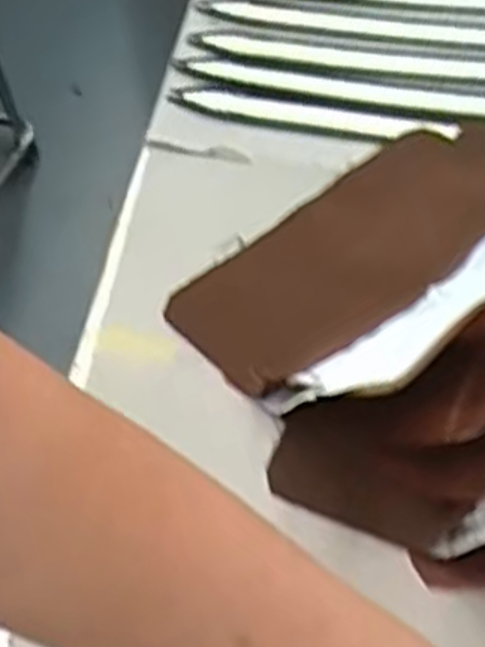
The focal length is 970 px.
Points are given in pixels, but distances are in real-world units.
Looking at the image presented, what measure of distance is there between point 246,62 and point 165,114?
3.79 inches

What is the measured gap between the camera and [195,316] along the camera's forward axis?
619 millimetres

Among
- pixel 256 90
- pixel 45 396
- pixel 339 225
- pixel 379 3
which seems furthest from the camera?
pixel 379 3

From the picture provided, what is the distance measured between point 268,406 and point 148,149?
23.2cm

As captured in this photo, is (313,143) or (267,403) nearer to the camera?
(267,403)

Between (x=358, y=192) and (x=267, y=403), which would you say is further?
(x=358, y=192)

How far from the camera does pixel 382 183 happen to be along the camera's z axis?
0.676m

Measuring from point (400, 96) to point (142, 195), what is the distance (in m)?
0.232

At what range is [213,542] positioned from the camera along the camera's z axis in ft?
1.033

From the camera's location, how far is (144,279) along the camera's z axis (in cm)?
62.1

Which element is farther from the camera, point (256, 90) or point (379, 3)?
point (379, 3)

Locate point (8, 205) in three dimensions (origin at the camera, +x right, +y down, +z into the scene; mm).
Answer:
(-430, -216, 1759)

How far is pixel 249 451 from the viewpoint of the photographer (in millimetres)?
551

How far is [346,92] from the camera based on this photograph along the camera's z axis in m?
0.770

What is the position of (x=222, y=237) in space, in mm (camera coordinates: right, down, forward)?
(-14, -58, 652)

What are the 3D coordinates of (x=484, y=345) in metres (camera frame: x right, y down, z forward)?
(0.123, 0.011, 0.501)

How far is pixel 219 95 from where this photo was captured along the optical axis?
728mm

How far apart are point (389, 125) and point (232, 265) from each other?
0.188 metres

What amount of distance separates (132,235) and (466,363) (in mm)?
245

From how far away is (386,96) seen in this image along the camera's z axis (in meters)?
0.765

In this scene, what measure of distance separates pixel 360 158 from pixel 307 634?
437 millimetres

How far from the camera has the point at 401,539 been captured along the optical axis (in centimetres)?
52.2

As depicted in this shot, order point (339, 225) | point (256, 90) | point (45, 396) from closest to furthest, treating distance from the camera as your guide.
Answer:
point (45, 396) < point (339, 225) < point (256, 90)
